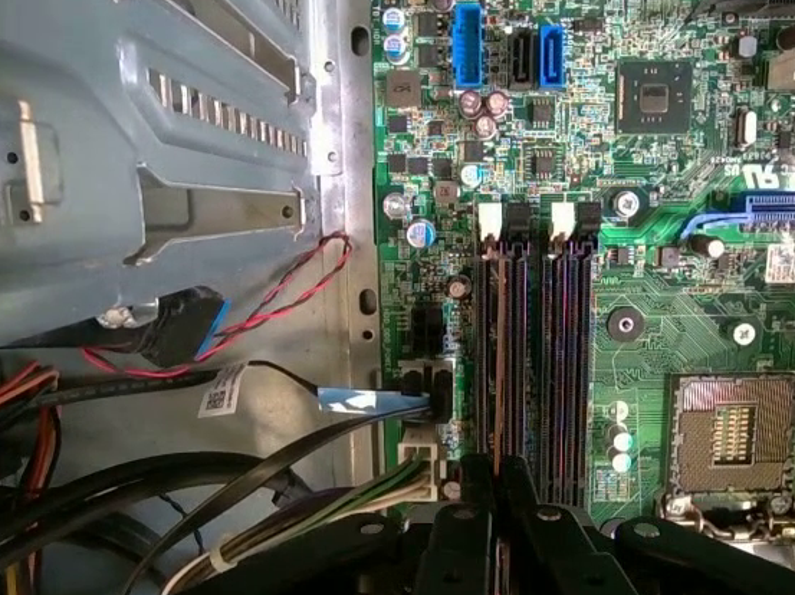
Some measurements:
I need to know whether the CPU socket is too wide for fingers that open to 8 cm. Is it?
(a) Yes
(b) No
b
What should the robot do to move the CPU socket at [733, 437] to where the ram at [499, 337] is? Give the distances along the camera's left/right, up/down and forward/back.
(a) right by 8 cm, down by 4 cm, back by 2 cm
(b) left by 8 cm, up by 4 cm, back by 2 cm
(c) left by 8 cm, down by 4 cm, back by 2 cm
(d) right by 8 cm, up by 4 cm, back by 2 cm
b
